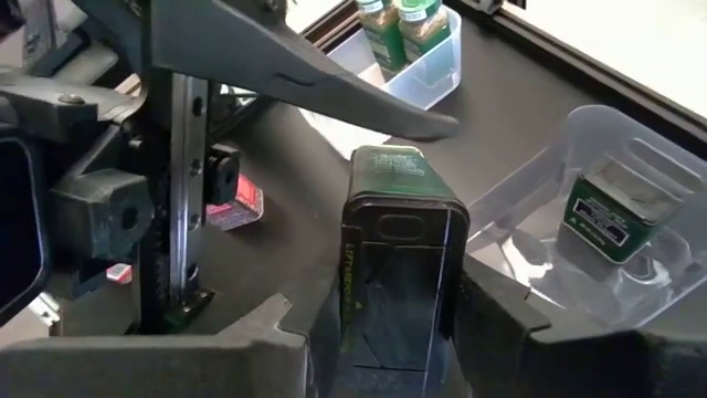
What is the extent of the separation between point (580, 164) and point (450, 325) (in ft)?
0.95

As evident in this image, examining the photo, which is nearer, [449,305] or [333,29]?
[449,305]

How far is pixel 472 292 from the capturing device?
7.7 cm

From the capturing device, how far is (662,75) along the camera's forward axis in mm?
348

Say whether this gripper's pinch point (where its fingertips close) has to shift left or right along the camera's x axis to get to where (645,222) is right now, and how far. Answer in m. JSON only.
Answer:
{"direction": "right", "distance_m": 0.173}

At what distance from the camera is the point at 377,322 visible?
9.0cm

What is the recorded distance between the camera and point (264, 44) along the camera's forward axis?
90mm

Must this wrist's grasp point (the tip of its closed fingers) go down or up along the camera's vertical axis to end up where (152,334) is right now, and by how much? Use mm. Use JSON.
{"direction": "down", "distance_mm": 27}

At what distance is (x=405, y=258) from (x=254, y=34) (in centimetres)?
6.6

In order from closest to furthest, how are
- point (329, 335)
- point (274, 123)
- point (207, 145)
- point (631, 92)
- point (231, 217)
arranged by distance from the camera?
point (329, 335)
point (207, 145)
point (631, 92)
point (231, 217)
point (274, 123)

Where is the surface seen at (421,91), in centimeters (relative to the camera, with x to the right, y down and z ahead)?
(7.1, -12.6, 40.9)

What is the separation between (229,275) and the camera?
1.428ft

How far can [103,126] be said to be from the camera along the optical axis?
0.10 meters

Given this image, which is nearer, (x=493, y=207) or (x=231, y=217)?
(x=493, y=207)

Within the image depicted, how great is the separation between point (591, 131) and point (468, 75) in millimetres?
194

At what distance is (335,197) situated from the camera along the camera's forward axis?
0.43m

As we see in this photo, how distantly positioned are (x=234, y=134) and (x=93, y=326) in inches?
12.95

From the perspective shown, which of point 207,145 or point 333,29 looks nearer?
point 207,145

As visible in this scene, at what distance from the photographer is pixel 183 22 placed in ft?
0.28

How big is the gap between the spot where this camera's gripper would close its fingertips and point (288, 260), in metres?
0.32

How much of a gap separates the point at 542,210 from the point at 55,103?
351 mm

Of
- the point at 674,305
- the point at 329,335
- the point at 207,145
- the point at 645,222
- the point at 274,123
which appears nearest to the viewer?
the point at 329,335

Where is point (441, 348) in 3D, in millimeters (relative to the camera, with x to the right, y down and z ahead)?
(21, 38, 92)

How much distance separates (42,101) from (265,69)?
0.06m

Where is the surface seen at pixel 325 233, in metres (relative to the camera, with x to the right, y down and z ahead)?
(-0.039, 0.037, 0.413)

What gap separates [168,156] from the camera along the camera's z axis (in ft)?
0.37

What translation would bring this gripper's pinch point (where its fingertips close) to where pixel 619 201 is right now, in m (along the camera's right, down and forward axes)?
(0.162, -0.019, 0.127)
